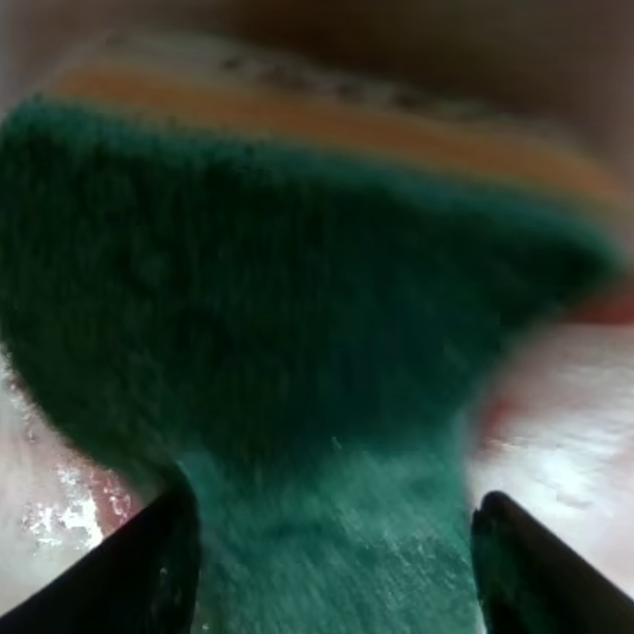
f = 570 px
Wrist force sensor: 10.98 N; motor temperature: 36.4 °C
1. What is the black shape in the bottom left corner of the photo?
One of your gripper's fingers
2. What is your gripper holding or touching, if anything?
You are gripping a dark green, rough-textured object that looks like a sponge.
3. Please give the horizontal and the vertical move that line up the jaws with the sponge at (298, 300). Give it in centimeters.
left: 0.3; up: 4.4
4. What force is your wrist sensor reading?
Your wrist force sensor reads 10.98 N.
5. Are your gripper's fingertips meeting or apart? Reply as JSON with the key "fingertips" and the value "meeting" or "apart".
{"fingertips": "apart"}
